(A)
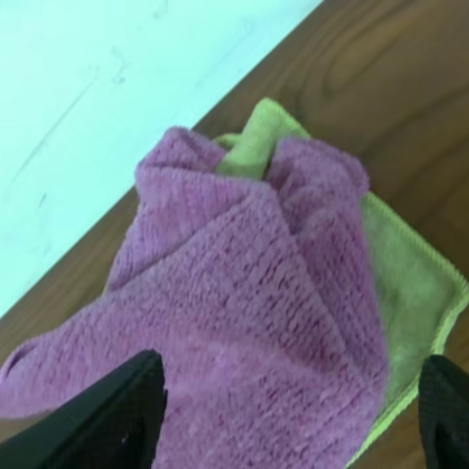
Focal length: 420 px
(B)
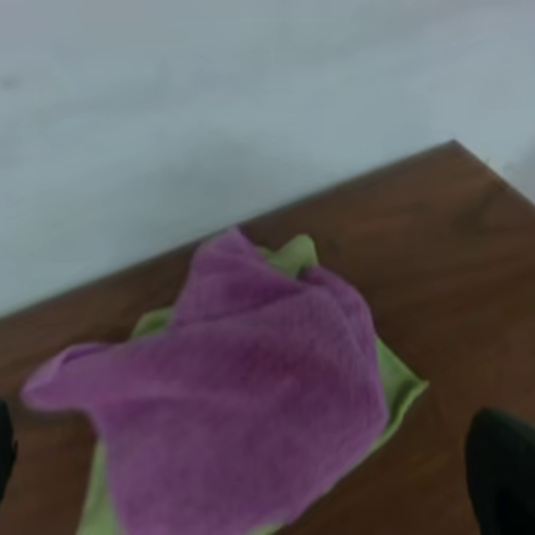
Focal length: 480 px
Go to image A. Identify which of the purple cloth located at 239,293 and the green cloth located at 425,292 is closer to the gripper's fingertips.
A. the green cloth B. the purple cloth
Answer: B.
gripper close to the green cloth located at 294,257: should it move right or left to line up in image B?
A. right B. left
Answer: A.
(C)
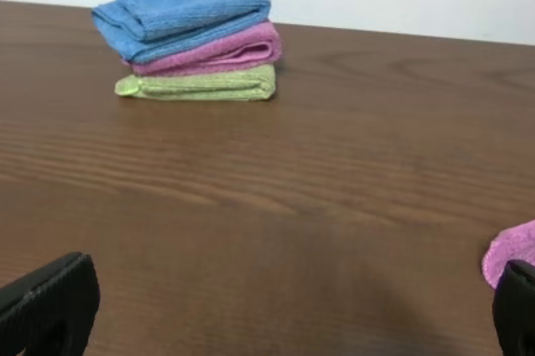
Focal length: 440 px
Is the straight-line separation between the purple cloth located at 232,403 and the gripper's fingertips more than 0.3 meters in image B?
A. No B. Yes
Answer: A.
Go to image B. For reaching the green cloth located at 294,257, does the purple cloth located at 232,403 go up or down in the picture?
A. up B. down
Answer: A.
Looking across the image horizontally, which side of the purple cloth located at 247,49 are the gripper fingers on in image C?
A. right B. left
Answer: A.
